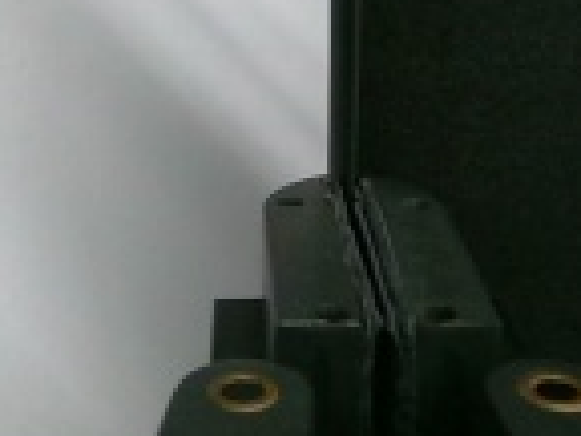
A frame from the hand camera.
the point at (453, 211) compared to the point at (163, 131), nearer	The point at (453, 211)
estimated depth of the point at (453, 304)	76 mm
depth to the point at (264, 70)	209 mm
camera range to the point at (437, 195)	97 mm
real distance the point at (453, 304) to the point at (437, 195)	24 mm
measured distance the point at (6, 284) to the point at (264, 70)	83 mm
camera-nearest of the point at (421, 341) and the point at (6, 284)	The point at (421, 341)
